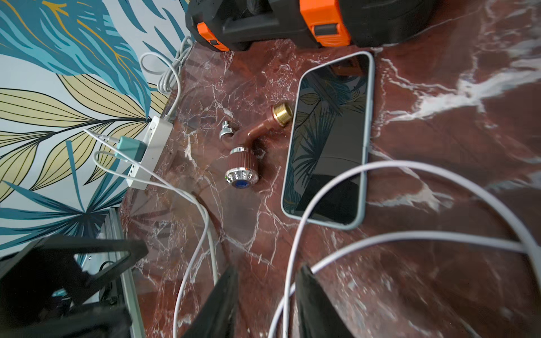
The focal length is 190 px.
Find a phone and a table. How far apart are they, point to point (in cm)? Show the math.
Phone: pixel (328, 140), depth ~ 17.6 cm
Table: pixel (439, 146), depth ~ 13.2 cm
Difference across the image ~ 6.4 cm
Depth difference = 17.6 - 13.2 = 4.4 cm
Total distance = sqrt(difference across the image**2 + depth difference**2) = sqrt(6.4**2 + 4.4**2) = 7.8 cm
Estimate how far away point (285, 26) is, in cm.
20.3
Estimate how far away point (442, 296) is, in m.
0.113
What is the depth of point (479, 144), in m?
0.120
